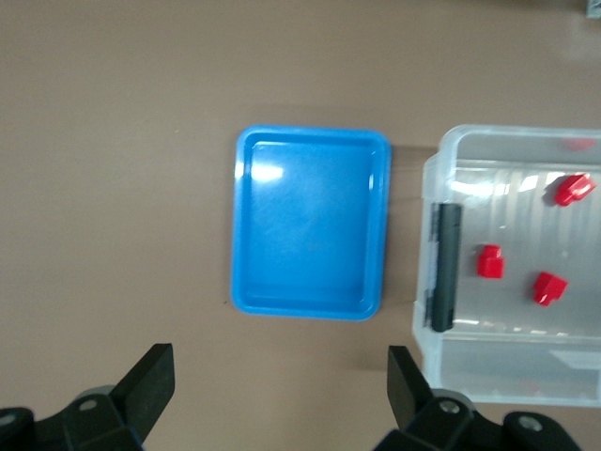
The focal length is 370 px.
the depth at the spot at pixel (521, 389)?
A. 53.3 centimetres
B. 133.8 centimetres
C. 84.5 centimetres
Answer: A.
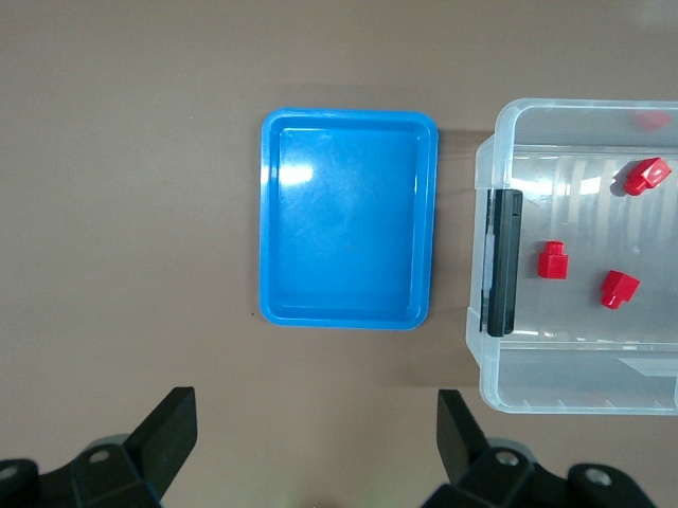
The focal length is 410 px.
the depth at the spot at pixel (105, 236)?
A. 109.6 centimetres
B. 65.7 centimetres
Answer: B.
